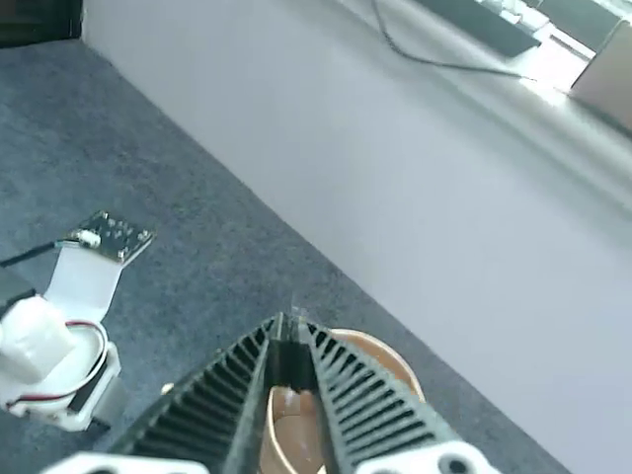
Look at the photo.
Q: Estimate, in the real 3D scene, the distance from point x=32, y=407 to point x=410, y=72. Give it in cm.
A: I get 36.1 centimetres.
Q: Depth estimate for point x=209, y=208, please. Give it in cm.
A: The camera is 52.4 centimetres from point x=209, y=208.
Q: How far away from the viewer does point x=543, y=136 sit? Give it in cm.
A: It's about 33.0 centimetres away.
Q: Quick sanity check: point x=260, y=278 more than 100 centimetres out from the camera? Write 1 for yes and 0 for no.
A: 0
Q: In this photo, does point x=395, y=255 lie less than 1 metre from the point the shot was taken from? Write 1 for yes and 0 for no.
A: 1
